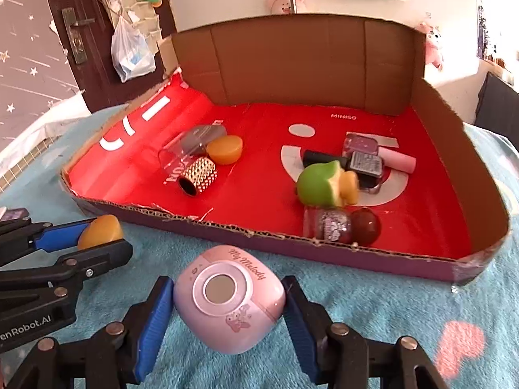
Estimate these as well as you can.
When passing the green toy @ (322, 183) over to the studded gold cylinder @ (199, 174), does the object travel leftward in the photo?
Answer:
yes
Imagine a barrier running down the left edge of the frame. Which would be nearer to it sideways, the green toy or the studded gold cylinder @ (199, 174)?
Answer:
the studded gold cylinder
